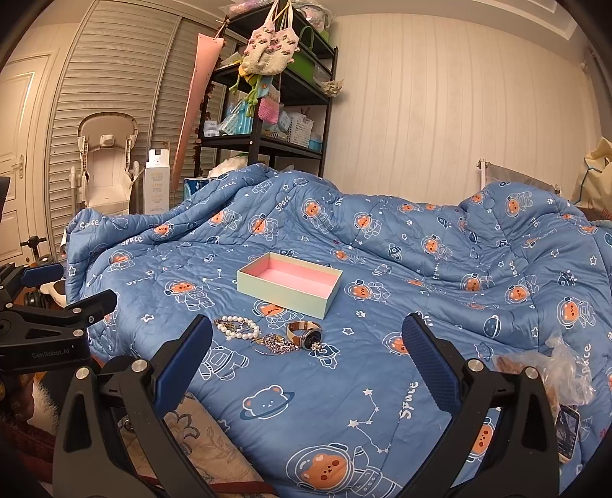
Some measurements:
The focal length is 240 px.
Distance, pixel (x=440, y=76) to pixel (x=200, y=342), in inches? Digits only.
73.3
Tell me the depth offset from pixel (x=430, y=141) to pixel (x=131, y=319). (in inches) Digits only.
-38.0
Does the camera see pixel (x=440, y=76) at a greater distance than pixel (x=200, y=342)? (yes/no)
Yes
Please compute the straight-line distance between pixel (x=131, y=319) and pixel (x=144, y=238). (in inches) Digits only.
14.1
